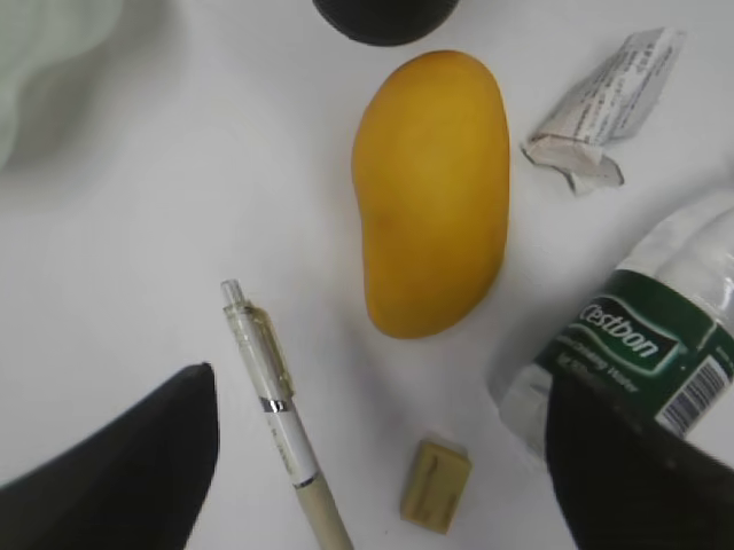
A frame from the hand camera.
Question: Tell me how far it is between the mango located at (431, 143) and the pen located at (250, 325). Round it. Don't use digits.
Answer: eleven centimetres

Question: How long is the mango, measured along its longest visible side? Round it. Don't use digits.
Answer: eleven centimetres

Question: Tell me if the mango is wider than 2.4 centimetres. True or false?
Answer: true

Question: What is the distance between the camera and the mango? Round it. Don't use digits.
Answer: twenty-one centimetres

